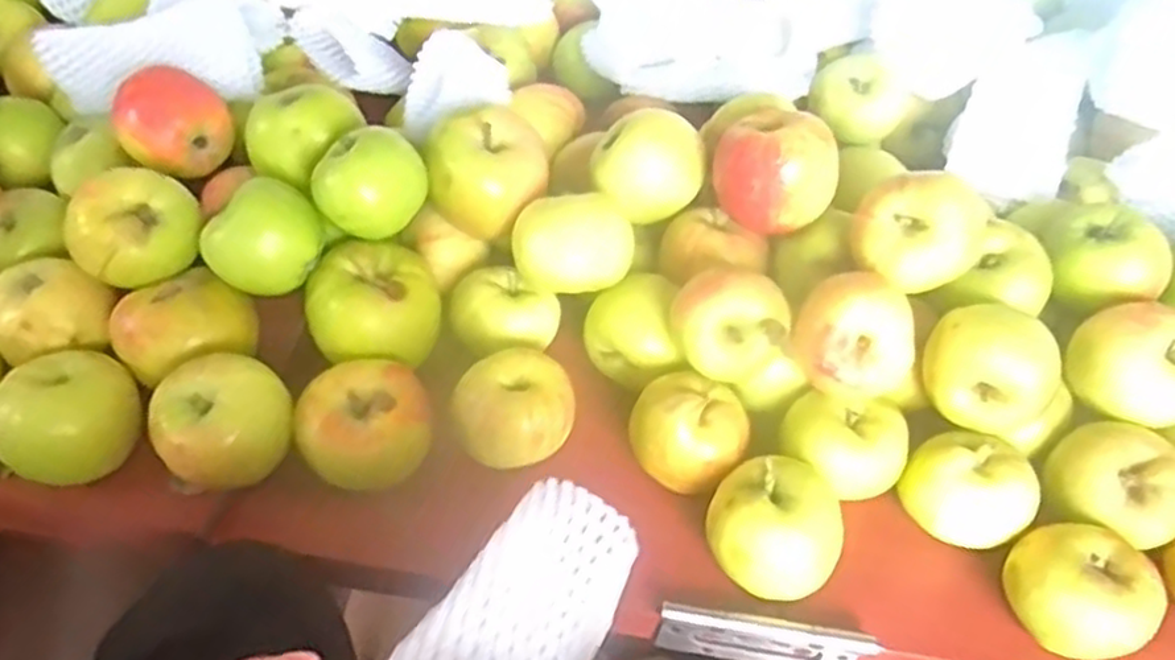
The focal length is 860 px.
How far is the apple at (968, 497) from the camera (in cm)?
44.1
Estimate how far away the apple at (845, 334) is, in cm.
42.8
